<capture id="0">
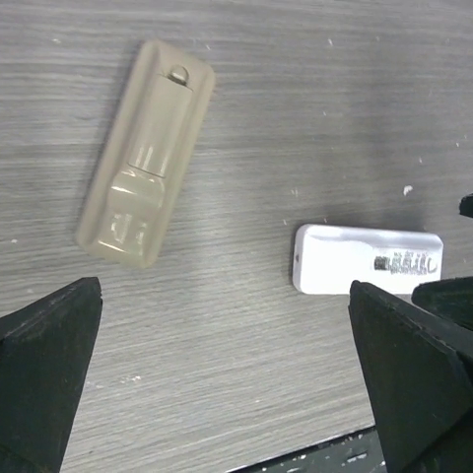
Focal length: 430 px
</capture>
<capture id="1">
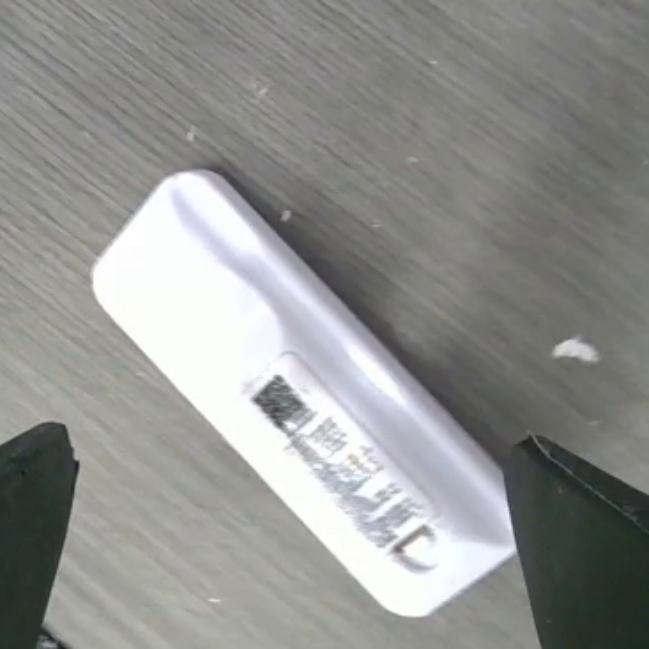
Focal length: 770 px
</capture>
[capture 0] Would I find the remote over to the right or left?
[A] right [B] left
[A]
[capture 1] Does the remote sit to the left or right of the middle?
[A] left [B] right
[A]
